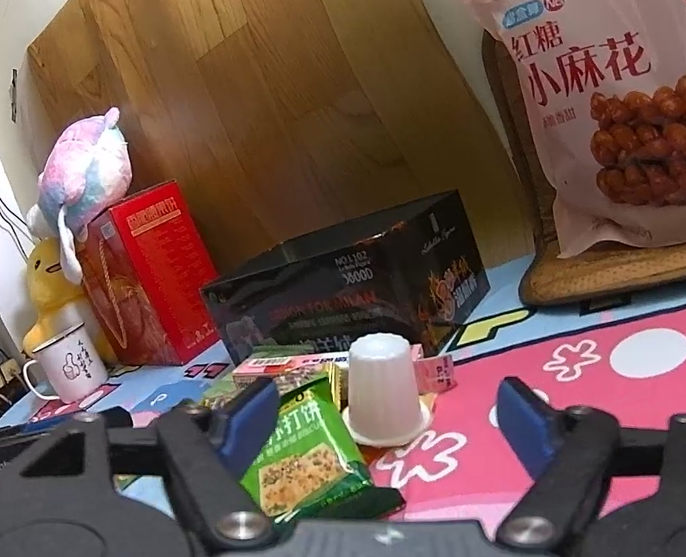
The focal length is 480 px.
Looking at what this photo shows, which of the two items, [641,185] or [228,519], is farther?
[641,185]

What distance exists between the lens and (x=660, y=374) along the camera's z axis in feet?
0.59

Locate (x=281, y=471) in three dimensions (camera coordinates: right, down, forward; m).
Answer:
(-0.027, 0.082, 0.196)

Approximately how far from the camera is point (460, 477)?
7.32 inches

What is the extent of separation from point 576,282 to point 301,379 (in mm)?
180

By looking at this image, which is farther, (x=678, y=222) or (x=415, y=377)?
(x=678, y=222)

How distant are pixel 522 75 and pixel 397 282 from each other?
0.605 feet

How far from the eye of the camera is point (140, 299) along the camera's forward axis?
53.1 centimetres

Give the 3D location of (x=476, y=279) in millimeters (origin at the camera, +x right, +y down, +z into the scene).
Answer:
(102, 1, 363)

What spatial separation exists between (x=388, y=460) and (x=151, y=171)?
550 millimetres

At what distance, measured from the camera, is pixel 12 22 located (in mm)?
662

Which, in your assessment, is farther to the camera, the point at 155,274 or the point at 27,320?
the point at 27,320

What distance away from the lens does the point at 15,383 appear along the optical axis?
808 millimetres

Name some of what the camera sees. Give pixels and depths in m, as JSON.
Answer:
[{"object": "white jelly cup", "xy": [384, 396], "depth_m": 0.225}]

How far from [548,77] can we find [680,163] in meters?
0.11

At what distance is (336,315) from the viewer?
1.066 feet

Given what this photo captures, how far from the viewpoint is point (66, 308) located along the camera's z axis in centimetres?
63.8

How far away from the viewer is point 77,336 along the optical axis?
0.59 metres
